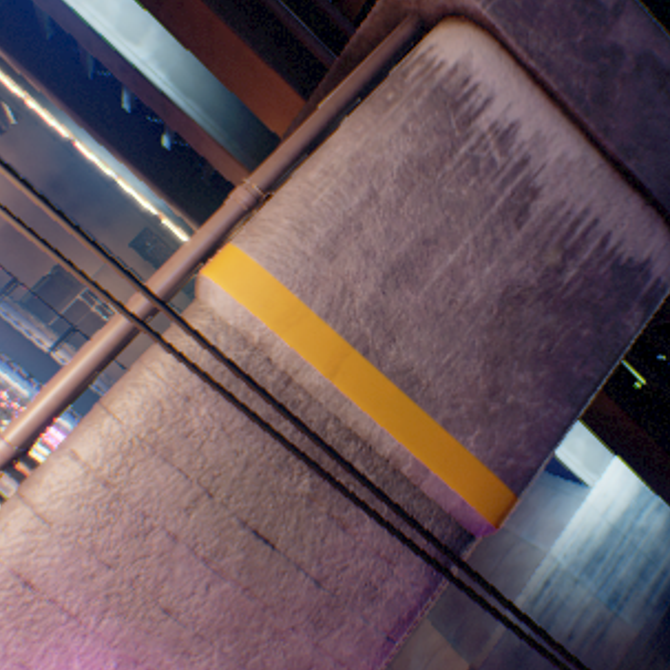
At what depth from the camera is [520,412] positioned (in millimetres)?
5904

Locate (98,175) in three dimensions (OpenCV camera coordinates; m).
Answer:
(-14.52, -10.16, 45.70)

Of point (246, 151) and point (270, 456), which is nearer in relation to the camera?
point (270, 456)

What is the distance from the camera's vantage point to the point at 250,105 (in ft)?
37.8

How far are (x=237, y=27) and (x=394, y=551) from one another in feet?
23.9

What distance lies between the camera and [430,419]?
226 inches

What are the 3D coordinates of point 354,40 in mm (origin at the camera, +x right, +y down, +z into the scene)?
(225, -2953, 6910)

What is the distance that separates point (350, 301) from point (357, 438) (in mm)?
1087

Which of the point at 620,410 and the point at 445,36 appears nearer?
the point at 445,36

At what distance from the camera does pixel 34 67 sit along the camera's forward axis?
24.8 meters

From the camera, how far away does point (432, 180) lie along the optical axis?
5750mm

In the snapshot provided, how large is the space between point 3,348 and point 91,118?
837cm

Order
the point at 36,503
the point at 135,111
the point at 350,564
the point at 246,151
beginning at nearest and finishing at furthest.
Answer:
1. the point at 36,503
2. the point at 350,564
3. the point at 246,151
4. the point at 135,111

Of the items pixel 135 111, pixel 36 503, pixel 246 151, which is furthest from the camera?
pixel 135 111

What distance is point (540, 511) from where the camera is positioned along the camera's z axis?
17.8m

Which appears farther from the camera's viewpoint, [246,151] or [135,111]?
[135,111]

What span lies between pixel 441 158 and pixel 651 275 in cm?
226

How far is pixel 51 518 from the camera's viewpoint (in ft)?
17.2

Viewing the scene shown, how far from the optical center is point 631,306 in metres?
6.16

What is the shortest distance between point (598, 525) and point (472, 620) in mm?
3767

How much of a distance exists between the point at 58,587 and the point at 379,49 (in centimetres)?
493

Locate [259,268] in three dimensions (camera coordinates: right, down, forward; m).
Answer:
(-0.55, -0.53, 5.50)

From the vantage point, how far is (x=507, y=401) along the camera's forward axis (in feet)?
19.3
